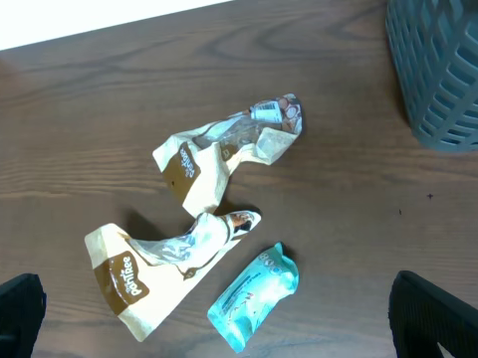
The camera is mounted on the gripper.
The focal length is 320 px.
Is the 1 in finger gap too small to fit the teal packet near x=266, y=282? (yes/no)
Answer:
Yes
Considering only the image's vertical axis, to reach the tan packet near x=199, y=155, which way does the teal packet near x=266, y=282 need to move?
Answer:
up
